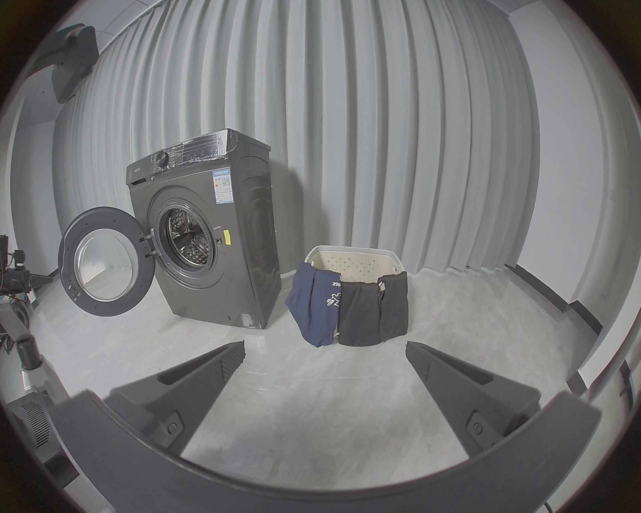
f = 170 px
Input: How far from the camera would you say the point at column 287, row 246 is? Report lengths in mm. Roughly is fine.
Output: 1182mm
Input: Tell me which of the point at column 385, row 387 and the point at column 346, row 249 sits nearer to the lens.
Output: The point at column 385, row 387
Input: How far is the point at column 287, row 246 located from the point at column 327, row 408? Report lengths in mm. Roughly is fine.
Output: 954mm
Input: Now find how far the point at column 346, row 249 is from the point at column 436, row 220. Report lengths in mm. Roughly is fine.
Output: 813mm
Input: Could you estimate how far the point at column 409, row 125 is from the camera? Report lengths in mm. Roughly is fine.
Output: 794mm
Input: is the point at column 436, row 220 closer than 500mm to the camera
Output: Nope
